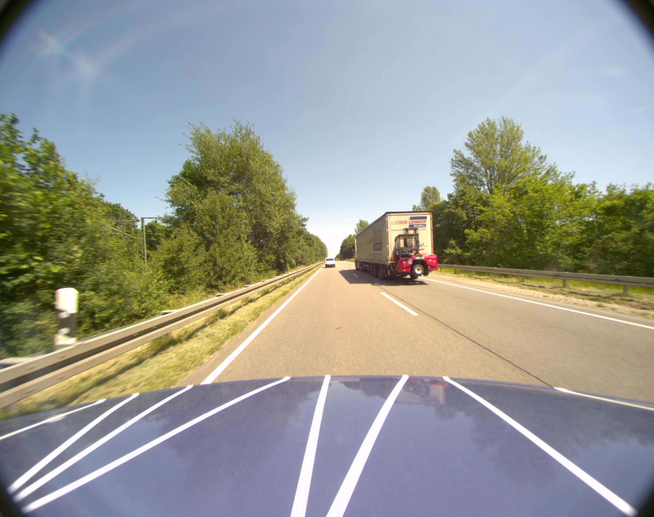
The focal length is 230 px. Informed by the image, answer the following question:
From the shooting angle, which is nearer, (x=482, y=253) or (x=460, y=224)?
(x=482, y=253)

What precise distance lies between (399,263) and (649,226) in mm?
12599

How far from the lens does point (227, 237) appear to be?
13.4 metres

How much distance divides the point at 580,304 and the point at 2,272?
1398 cm

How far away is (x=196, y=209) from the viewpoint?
49.5 ft

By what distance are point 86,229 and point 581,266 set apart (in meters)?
20.2

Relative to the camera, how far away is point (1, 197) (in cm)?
315

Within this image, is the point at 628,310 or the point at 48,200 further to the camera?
the point at 628,310

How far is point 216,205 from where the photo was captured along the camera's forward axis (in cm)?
1327

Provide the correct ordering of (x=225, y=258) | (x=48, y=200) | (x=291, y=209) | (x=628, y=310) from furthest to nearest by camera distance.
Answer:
(x=291, y=209) → (x=225, y=258) → (x=628, y=310) → (x=48, y=200)

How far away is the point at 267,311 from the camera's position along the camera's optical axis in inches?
298

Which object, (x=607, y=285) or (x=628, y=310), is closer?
(x=628, y=310)

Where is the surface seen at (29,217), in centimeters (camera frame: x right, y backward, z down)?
(-509, -392, -74)

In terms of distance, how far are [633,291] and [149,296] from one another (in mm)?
17562

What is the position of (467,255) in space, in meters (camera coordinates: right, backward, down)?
(14.33, -23.62, -0.61)

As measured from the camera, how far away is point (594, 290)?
1022 cm

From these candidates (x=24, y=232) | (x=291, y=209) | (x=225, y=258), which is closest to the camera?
(x=24, y=232)

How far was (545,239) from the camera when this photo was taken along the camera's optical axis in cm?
1538

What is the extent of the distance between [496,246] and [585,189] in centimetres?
632

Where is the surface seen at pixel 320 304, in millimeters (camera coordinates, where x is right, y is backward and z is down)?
(-299, -8412, 1591)

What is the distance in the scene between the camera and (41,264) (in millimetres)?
4369

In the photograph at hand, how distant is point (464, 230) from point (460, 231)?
4.60 feet

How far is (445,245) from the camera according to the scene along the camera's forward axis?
1108 centimetres
